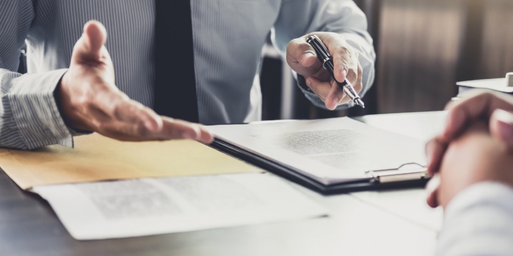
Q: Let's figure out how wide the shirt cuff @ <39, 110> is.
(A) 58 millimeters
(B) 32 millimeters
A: A
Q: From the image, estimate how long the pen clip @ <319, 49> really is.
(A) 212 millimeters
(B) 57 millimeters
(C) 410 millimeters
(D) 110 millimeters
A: B
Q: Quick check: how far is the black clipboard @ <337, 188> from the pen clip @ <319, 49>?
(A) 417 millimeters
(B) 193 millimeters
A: A
